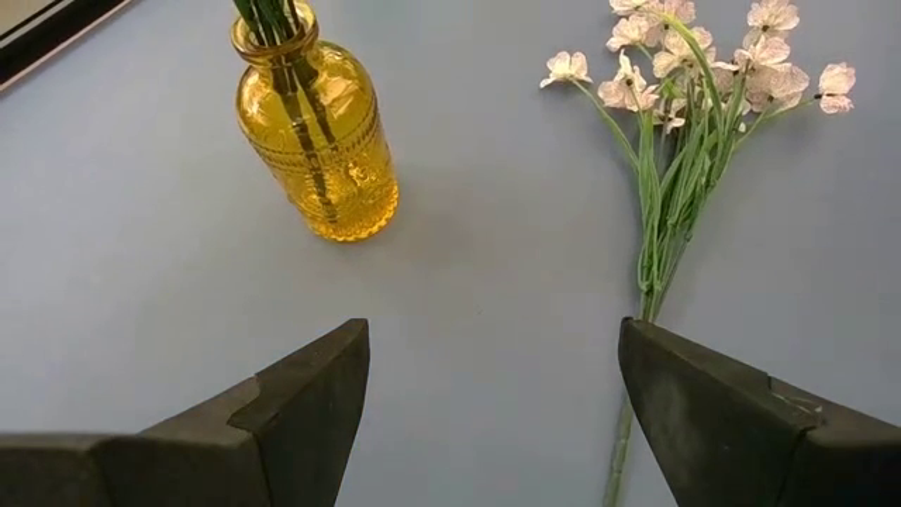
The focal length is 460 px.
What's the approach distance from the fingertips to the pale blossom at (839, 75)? 0.204 m
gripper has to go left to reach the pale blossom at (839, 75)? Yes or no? no
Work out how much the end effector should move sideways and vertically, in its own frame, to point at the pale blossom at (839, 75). 0.226 m to the right; 0.066 m up
